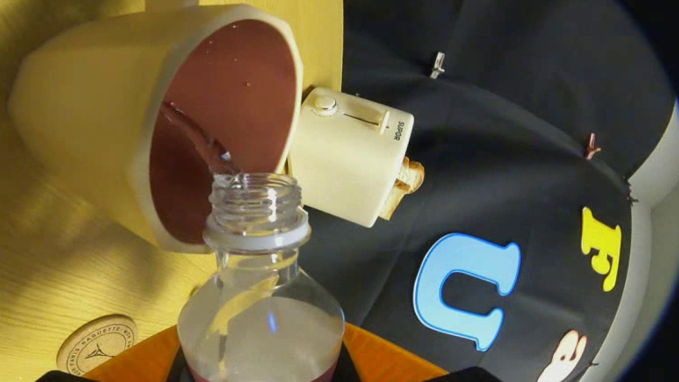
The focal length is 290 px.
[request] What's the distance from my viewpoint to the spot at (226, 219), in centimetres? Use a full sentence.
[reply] In camera coordinates, the spot at (226, 219) has a depth of 8.1 centimetres.
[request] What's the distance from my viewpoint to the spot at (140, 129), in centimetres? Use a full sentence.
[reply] In camera coordinates, the spot at (140, 129) has a depth of 4.6 centimetres.
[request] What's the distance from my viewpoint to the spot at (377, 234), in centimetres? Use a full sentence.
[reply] In camera coordinates, the spot at (377, 234) has a depth of 70.2 centimetres.
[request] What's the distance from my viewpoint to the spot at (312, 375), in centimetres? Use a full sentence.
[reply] In camera coordinates, the spot at (312, 375) has a depth of 8.5 centimetres.
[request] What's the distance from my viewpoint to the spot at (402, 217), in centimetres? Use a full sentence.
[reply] In camera coordinates, the spot at (402, 217) has a depth of 72.9 centimetres.
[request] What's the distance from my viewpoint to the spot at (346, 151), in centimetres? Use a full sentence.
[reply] In camera coordinates, the spot at (346, 151) has a depth of 36.0 centimetres.
